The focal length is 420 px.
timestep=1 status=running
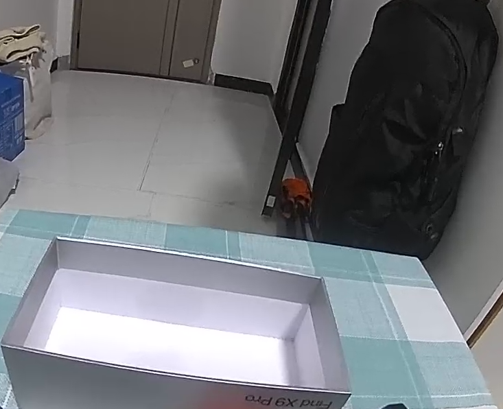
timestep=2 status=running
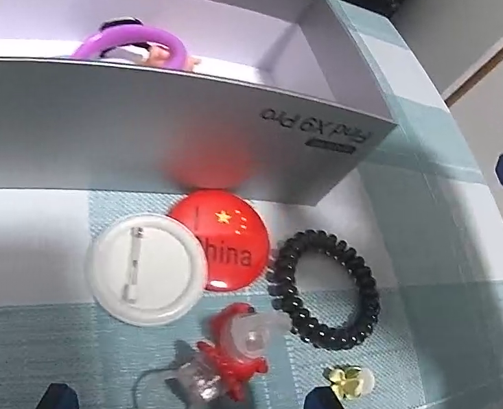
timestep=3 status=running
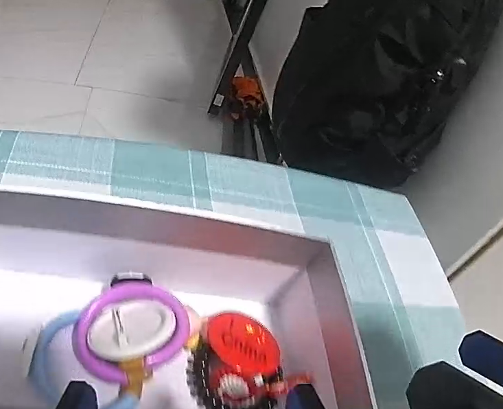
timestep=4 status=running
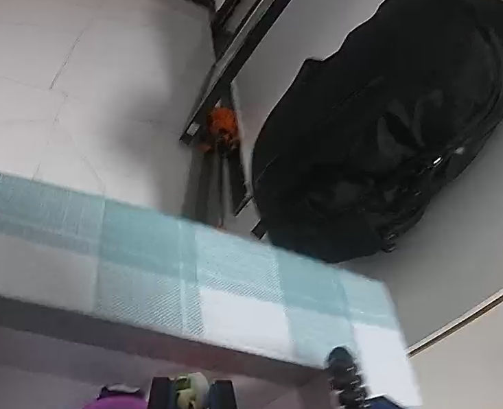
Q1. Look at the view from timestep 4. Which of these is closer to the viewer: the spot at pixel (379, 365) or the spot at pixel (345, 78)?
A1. The spot at pixel (379, 365)

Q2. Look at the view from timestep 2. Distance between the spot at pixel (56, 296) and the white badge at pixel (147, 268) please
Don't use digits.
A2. Three centimetres

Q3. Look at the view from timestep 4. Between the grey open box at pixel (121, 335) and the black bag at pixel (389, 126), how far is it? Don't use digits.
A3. Thirty-nine centimetres

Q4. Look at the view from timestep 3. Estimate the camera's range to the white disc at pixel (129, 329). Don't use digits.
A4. Eighteen centimetres

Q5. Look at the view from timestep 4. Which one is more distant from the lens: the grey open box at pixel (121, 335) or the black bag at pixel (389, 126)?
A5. The black bag

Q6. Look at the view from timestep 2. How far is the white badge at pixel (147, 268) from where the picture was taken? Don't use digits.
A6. Fourteen centimetres

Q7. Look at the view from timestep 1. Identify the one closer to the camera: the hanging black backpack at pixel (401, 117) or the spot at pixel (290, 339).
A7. The spot at pixel (290, 339)

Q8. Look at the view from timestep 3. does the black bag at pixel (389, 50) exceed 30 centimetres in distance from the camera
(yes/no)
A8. Yes

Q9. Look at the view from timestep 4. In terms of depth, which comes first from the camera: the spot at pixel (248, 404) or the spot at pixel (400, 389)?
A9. The spot at pixel (248, 404)

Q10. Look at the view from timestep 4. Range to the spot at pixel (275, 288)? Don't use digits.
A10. Thirty-one centimetres

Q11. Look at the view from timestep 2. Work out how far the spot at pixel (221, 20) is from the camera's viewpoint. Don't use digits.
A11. Twenty-one centimetres

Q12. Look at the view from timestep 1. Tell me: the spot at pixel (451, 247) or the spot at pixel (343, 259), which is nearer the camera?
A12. The spot at pixel (343, 259)

